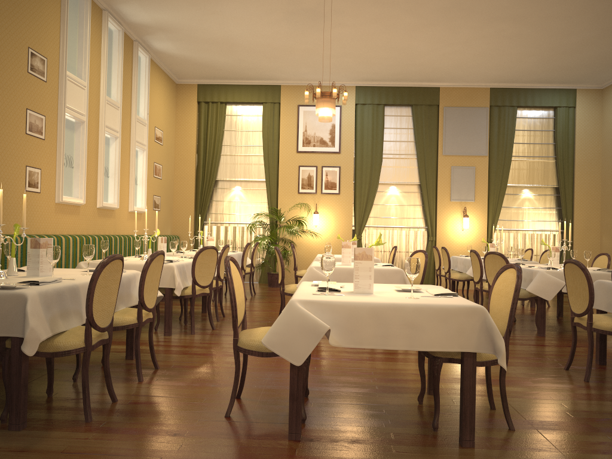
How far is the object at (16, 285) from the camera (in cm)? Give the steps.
Edges: (0, 285), (31, 285)
Real size ≈ 18.7 cm
Size in pixels = 31 - 0 = 31 px
Focal length ≈ 530 px
Distance from the camera = focal length · real size / size in pixels = 530 · 18.7 / 31 = 319.7 cm
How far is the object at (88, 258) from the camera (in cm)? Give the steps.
Edges: (88, 244), (88, 271)
Real size ≈ 20.7 cm
Size in pixels = 271 - 244 = 27 px
Distance from the camera = focal length · real size / size in pixels = 530 · 20.7 / 27 = 406.3 cm
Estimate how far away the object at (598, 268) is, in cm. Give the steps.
Edges: (588, 270), (608, 269)
Real size ≈ 24.2 cm
Size in pixels = √((608 - 588)² + (270 - 269)²) = 20 px
Distance from the camera = focal length · real size / size in pixels = 530 · 24.2 / 20 = 641.3 cm
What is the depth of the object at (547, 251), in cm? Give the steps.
Edges: (543, 240), (541, 264)
Real size ≈ 31.3 cm
Size in pixels = √((543 - 541)² + (264 - 240)²) = 24 px
Distance from the camera = focal length · real size / size in pixels = 530 · 31.3 / 24 = 691.2 cm
